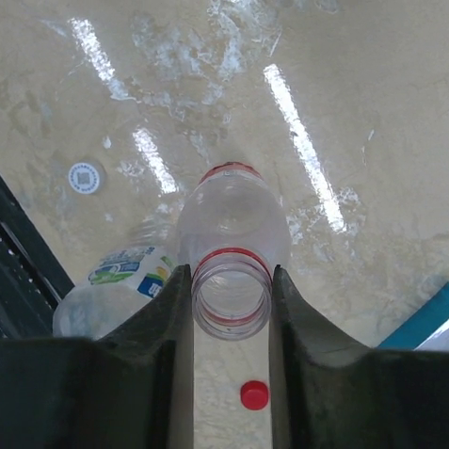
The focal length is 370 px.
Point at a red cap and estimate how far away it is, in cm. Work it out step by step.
Location: (253, 392)
Edges: (254, 380), (254, 409)
Size in pixels = 409 − 380 = 29 px
Physical size ≈ 3.3 cm
Distance = focal length × physical size / size in pixels = 370 × 3.3 / 29 = 42.1 cm
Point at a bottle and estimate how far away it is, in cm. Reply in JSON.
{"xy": [234, 286], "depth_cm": 14.6}
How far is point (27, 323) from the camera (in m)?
0.388
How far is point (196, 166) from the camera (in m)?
0.340
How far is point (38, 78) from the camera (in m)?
0.319
